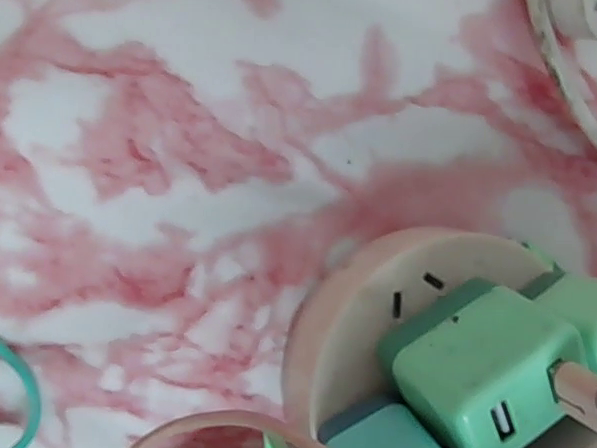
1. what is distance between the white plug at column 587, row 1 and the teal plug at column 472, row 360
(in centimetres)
roughly 13.9 cm
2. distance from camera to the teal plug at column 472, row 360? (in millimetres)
164 mm or so.
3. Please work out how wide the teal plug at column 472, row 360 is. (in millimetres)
Close to 43 mm.
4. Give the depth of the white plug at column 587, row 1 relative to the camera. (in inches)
Roughly 8.2 in from the viewpoint.
